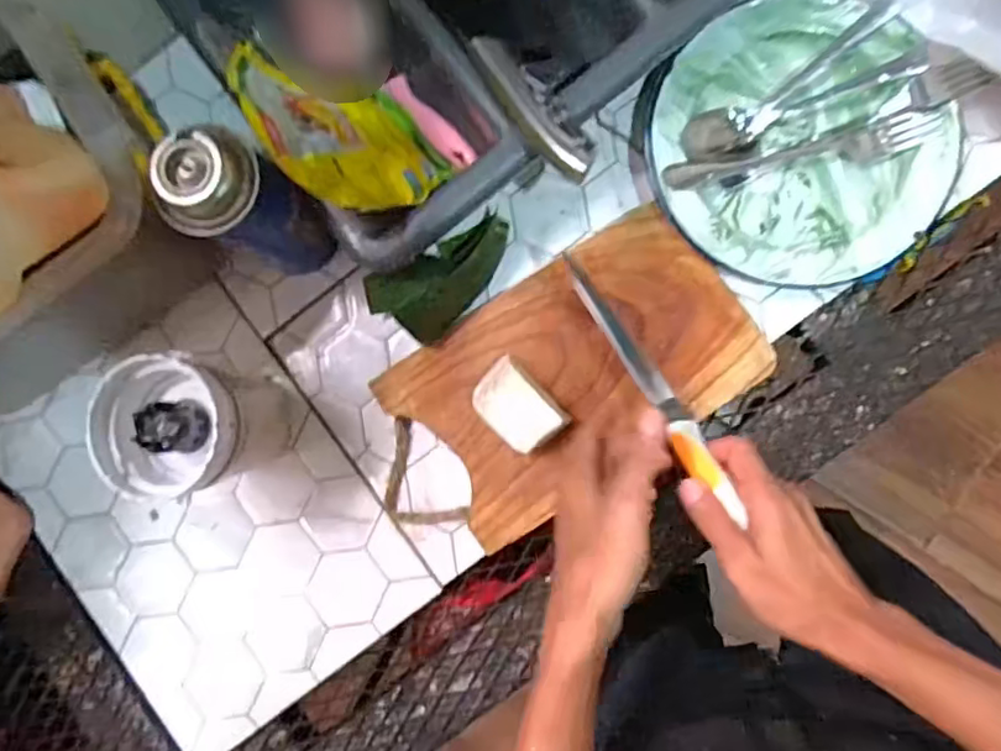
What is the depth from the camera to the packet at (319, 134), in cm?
48.0
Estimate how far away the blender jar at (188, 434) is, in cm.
51.4
